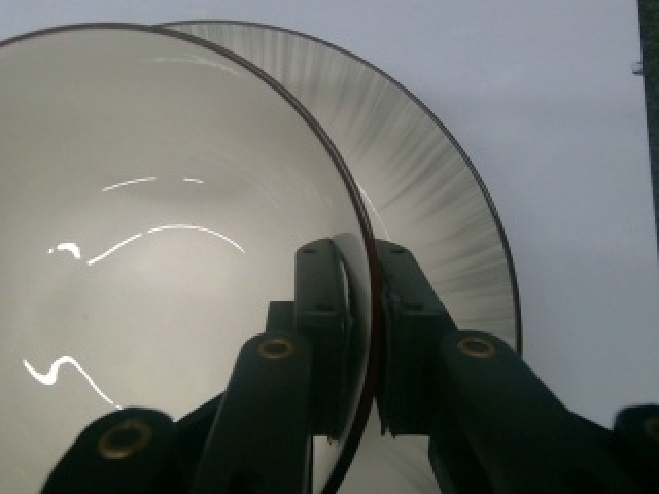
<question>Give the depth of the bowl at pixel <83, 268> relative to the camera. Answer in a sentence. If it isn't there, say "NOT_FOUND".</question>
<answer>The distance from the camera to the bowl at pixel <83, 268> is 12.8 cm.</answer>
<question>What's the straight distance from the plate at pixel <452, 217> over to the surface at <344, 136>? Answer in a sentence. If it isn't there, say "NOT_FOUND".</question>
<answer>The segment joining the plate at pixel <452, 217> and the surface at <344, 136> has a length of 4.6 cm.</answer>
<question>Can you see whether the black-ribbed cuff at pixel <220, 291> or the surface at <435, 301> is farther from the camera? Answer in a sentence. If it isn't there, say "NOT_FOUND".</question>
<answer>NOT_FOUND</answer>
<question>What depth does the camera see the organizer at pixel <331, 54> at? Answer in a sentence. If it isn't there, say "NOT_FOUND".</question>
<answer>NOT_FOUND</answer>
